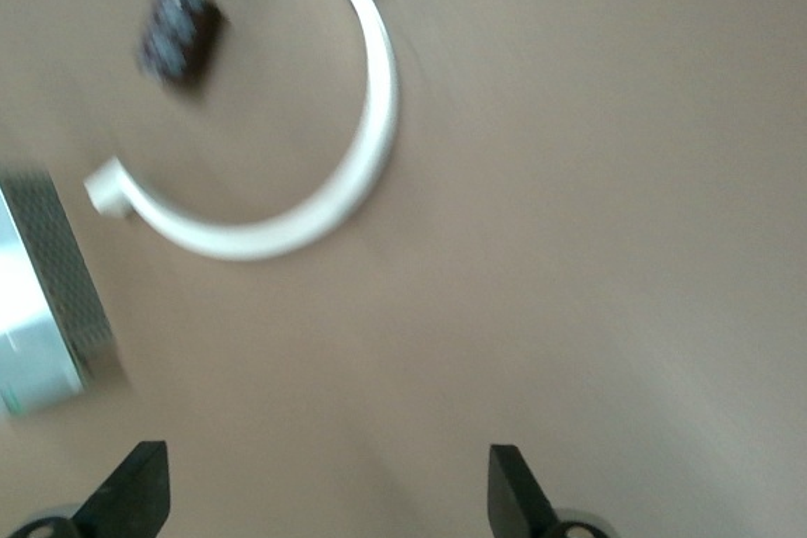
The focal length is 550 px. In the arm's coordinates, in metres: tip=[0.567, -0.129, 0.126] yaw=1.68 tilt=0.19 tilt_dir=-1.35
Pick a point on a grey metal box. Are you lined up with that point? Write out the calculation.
Grey metal box: pixel (0, 297)
Where the gripper would land: (389, 355)
Offset right in the image ≈ -0.209 m
Offset up in the image ≈ 0.034 m
Image right, in the arm's axes = (cos(yaw), sin(yaw)) = (cos(1.68), sin(1.68)) = (-0.109, 0.994)
Image up, in the arm's axes = (-sin(yaw), cos(yaw)) = (-0.994, -0.109)
Move = offset right × image right + offset up × image up = -0.209 × (-0.109, 0.994) + 0.034 × (-0.994, -0.109) = (-0.011, -0.211) m
Target = tip + move = (0.567, -0.129) + (-0.011, -0.211) = (0.556, -0.340) m
Length of the move = √((-0.011)² + (-0.211)²) = 0.211 m
Lined up (within 0.02 m)? 0.211 ≥ 0.02, so no
